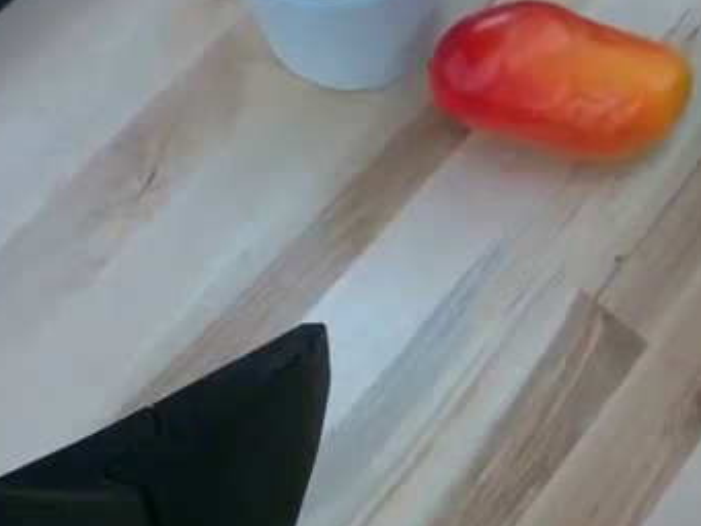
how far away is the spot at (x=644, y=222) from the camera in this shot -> 306 millimetres from the camera.
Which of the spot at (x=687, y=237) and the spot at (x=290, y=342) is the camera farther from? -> That's the spot at (x=687, y=237).
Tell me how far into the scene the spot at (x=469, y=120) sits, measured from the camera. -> Maybe 295 millimetres.
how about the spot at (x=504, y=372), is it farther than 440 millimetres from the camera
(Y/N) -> N.
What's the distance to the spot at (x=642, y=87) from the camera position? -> Close to 271 millimetres.
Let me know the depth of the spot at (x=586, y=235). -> Looks like 309 millimetres.
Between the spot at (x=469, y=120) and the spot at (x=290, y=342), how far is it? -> Around 217 millimetres, point to point.
